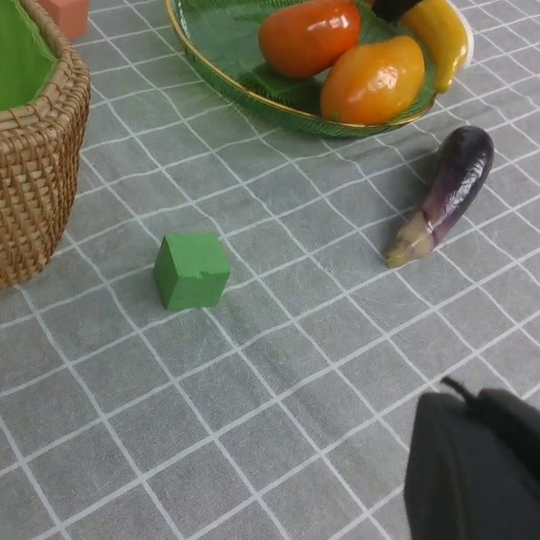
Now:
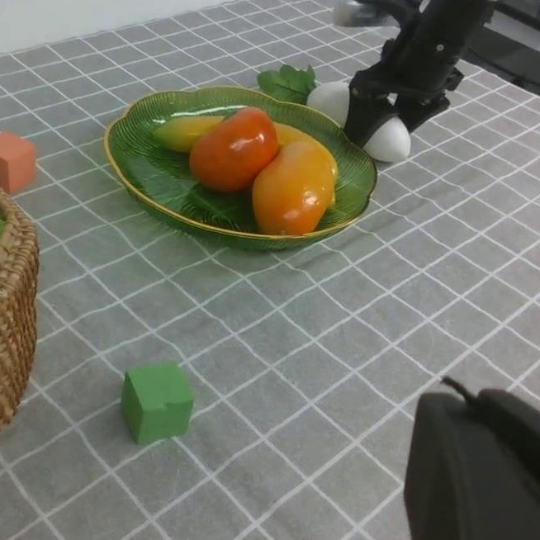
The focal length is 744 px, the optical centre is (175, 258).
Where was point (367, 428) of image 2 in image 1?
[399, 324]
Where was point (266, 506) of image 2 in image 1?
[288, 384]
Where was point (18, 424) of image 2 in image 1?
[50, 274]
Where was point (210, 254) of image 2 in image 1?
[259, 134]
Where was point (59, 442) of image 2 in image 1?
[89, 297]
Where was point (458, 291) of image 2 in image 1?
[510, 203]
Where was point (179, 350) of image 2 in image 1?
[217, 225]
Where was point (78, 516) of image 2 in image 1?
[102, 368]
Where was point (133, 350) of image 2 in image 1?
[171, 218]
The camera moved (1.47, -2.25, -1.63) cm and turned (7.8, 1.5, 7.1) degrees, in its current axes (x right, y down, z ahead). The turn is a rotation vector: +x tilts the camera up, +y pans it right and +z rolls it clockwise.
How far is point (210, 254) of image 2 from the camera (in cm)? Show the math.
In image 1: (259, 134)
Lens distortion: small
Corrected for the turn = (259, 134) rotated by (-7.8, -1.5, -7.1) degrees = (229, 228)
Shift in y = 228 - 254 = -26 px
Pixels from centre = 228 - 258 = -30 px
Depth = (focal length × move down - pixels from centre × move ahead) / shift = (744 × (-2.25) - (-30) × (-1.63)) / (-26) = (-1674 - 48.9) / (-26) = -1722.9 / (-26) = 66.3 cm
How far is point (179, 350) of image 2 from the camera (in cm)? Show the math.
In image 1: (217, 225)
Lens distortion: small
Corrected for the turn = (217, 225) rotated by (-7.8, -1.5, -7.1) degrees = (199, 322)
Shift in y = 322 - 350 = -28 px
Pixels from centre = 322 - 258 = 64 px
Depth = (focal length × move down - pixels from centre × move ahead) / shift = (744 × (-2.25) - 64 × (-1.63)) / (-28) = (-1674 - (-104.32)) / (-28) = -1569.68 / (-28) = 56.1 cm
